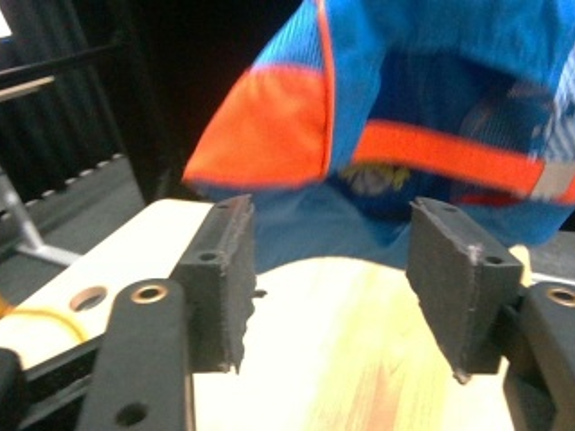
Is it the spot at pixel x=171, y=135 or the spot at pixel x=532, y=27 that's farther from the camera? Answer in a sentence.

Depth comparison of the spot at pixel x=171, y=135 and the spot at pixel x=532, y=27: the farther is the spot at pixel x=171, y=135.

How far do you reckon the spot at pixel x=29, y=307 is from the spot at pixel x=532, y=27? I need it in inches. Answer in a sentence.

The segment joining the spot at pixel x=29, y=307 and the spot at pixel x=532, y=27 has a length of 23.3 inches.

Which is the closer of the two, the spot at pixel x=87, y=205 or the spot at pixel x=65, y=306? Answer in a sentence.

Between the spot at pixel x=87, y=205 and the spot at pixel x=65, y=306, the lens is nearest to the spot at pixel x=65, y=306.

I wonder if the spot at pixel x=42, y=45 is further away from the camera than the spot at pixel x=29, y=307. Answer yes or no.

yes

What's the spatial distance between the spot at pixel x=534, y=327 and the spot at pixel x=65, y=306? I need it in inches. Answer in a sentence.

In the real scene, the spot at pixel x=534, y=327 and the spot at pixel x=65, y=306 are separated by 21.9 inches, point to point.

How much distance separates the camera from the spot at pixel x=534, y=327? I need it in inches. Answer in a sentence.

The spot at pixel x=534, y=327 is at a depth of 2.5 inches.

